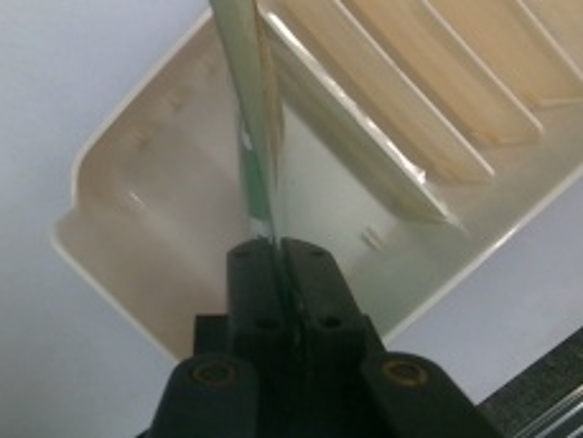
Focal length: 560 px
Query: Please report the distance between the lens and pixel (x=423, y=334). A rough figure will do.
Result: ~32 cm
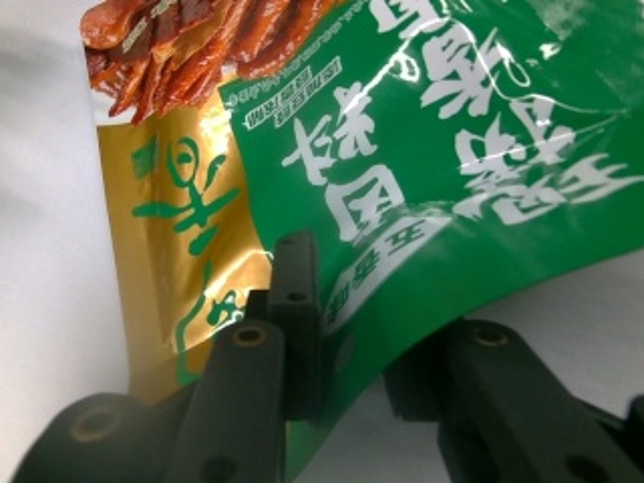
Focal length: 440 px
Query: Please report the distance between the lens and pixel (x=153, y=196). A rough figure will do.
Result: ~14 cm
